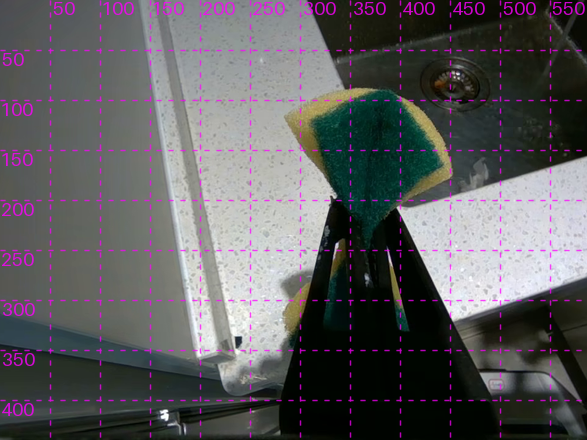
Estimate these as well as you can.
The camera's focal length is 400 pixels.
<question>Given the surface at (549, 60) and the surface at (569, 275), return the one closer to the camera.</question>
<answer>the surface at (569, 275)</answer>
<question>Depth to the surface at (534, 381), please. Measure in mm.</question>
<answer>797 millimeters</answer>
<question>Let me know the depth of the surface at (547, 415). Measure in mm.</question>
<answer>772 millimeters</answer>
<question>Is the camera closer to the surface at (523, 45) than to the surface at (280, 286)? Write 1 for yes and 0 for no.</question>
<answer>0</answer>
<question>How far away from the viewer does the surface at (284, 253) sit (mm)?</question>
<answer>289 millimeters</answer>
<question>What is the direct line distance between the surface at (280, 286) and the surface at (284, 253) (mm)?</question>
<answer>25 millimeters</answer>
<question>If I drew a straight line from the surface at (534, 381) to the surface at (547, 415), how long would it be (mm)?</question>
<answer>69 millimeters</answer>
